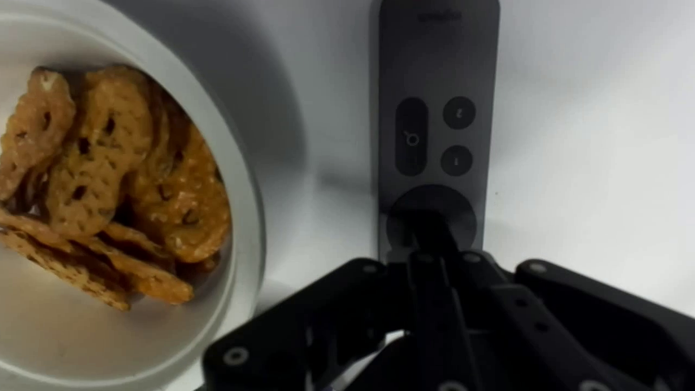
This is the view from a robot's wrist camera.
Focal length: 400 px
[INFO] the spot at <258, 75> range from camera: 169 mm
[INFO] deeper of the remote seen at <439, 60> and the spot at <229, 326>: the remote seen at <439, 60>
[INFO] camera-to-spot at <541, 211> distance: 179 mm
[INFO] measured depth of the spot at <674, 155>: 170 mm
[INFO] the spot at <544, 95> depth value: 165 mm
[INFO] the spot at <674, 155> to the remote seen at <439, 60> straight line: 109 mm
[INFO] distance from camera to the spot at <648, 214>: 177 mm
